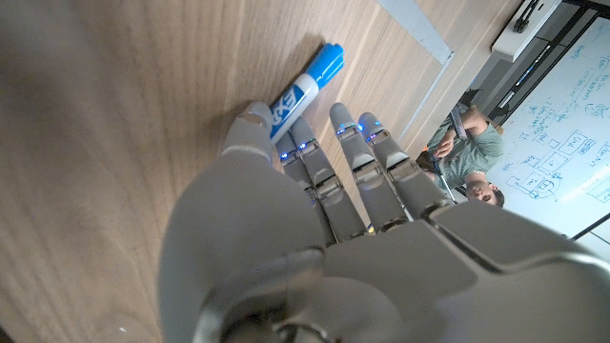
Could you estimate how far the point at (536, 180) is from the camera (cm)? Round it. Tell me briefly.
From the viewpoint of this photo, the point at (536, 180) is 159 centimeters away.

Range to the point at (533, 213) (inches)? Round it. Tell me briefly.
The depth of the point at (533, 213) is 63 inches.

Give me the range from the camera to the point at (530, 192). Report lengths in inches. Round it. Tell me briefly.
The point at (530, 192) appears at a camera distance of 64 inches.

